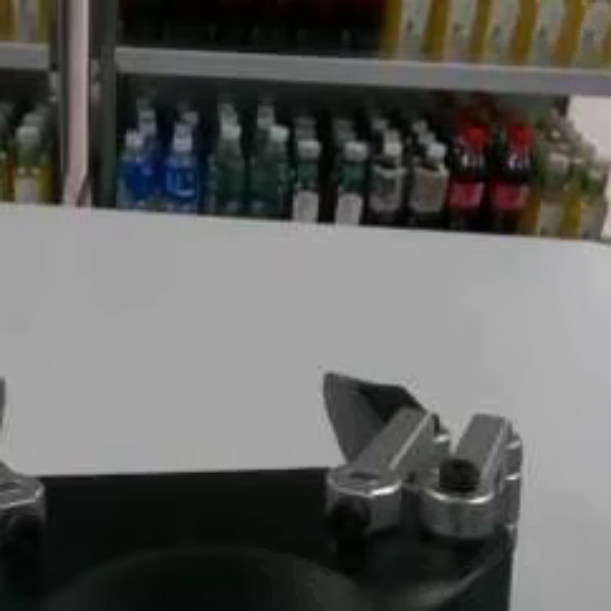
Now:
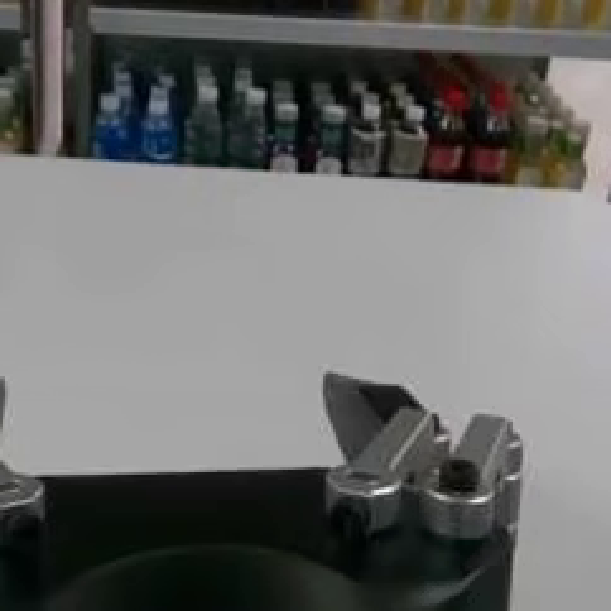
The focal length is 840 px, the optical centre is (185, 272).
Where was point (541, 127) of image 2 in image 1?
[562, 164]
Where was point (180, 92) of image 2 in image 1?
[204, 129]
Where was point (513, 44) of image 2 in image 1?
[533, 82]
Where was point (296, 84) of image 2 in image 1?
[318, 121]
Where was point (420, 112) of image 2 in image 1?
[441, 149]
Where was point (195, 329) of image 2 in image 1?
[223, 378]
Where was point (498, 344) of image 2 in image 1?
[518, 394]
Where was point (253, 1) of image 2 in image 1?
[276, 41]
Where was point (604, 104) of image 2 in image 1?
out of view
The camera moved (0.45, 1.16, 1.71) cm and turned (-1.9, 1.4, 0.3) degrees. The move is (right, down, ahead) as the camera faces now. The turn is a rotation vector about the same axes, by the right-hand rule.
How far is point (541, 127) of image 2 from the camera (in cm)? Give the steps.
In image 1: (562, 164)
Lens distortion: small
Without the rotation = (562, 164) rotated by (1.9, -1.4, -0.3) degrees = (539, 135)
Disparity in y = 135 - 127 = 8 px, too small to triangulate
Depth by eye ≈ 142.6 cm
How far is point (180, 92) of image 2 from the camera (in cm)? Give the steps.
In image 1: (204, 129)
Lens distortion: small
Without the rotation = (204, 129) rotated by (1.9, -1.4, -0.3) degrees = (183, 100)
Disparity in y = 100 - 92 = 8 px, too small to triangulate
Depth by eye ≈ 152.4 cm
